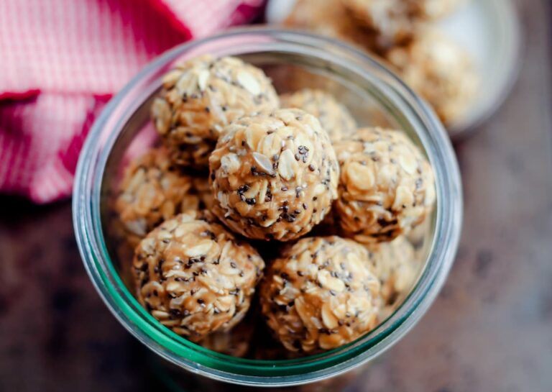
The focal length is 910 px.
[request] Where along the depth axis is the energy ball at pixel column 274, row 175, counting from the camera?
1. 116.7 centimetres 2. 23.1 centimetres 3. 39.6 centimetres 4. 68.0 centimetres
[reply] 2. 23.1 centimetres
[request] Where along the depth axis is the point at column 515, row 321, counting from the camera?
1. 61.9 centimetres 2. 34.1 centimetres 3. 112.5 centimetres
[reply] 2. 34.1 centimetres
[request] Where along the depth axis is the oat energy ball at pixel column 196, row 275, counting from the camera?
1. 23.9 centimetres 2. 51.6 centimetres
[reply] 1. 23.9 centimetres
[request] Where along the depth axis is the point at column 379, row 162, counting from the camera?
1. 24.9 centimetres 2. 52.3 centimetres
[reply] 1. 24.9 centimetres
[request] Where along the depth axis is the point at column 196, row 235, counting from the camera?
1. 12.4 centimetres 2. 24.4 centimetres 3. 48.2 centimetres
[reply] 2. 24.4 centimetres
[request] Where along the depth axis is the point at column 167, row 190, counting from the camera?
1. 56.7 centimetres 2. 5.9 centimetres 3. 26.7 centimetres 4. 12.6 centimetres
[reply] 3. 26.7 centimetres
